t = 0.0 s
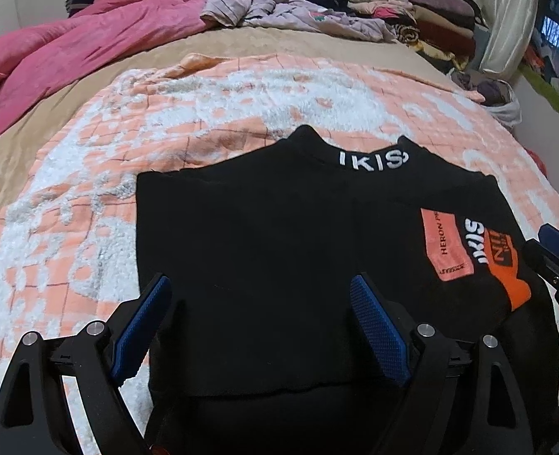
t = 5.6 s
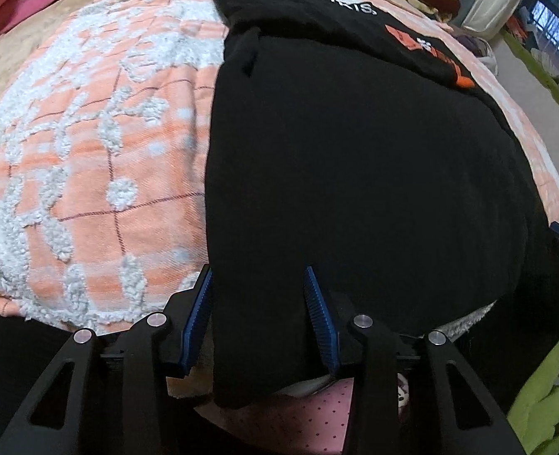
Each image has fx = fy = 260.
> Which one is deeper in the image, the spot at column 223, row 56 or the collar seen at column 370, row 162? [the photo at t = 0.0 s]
That would be the spot at column 223, row 56.
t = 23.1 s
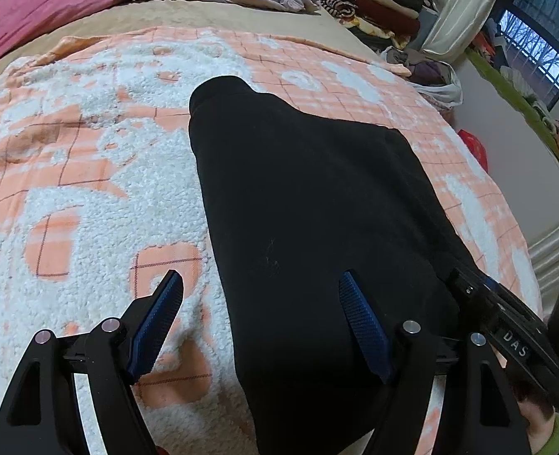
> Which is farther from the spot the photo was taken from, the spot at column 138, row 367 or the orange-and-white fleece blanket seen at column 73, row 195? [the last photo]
The orange-and-white fleece blanket seen at column 73, row 195 is deeper.
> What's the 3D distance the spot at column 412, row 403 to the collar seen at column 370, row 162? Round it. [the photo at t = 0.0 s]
Roughly 23 cm in a straight line.
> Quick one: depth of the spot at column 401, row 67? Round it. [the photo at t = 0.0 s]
54 cm or so.
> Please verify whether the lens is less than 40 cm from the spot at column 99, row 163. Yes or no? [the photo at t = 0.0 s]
yes
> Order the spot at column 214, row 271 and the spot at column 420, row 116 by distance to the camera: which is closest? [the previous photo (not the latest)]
The spot at column 214, row 271.
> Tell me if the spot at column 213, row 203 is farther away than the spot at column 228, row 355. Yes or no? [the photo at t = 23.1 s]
yes
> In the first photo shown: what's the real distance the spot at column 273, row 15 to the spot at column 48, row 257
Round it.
roughly 90 cm
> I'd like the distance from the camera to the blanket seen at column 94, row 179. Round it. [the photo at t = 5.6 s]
Its depth is about 11 cm.
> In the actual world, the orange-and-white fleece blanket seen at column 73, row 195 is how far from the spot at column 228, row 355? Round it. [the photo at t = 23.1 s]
Approximately 16 cm.
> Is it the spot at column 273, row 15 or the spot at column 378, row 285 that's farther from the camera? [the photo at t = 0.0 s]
The spot at column 273, row 15 is farther.
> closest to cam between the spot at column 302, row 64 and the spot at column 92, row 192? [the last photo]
The spot at column 92, row 192, by the look of it.
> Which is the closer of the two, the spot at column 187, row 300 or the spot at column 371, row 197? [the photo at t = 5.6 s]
The spot at column 187, row 300, it seems.
